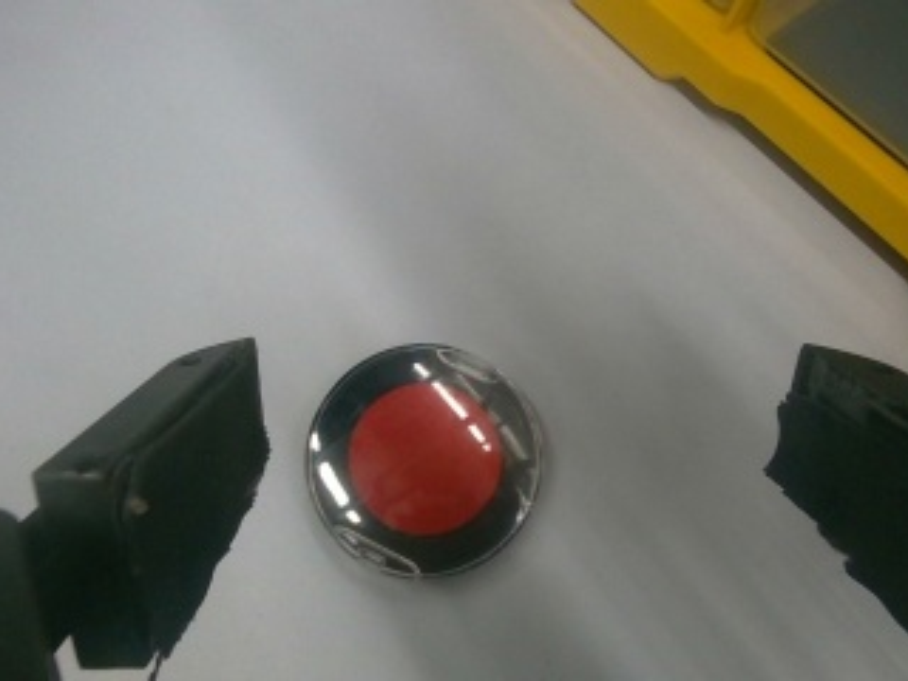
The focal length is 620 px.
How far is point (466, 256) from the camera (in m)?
0.194
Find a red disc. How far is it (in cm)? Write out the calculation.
Position in the image: (424, 458)
Opposite edges: (350, 459), (500, 459)
Span in pixels = 500 - 350 = 150 px
Actual span: about 3.9 cm
Distance from the camera = focal length * actual span / span in pixels = 620 * 3.9 / 150 = 16.1 cm
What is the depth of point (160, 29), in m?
0.224
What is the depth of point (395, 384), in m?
0.169
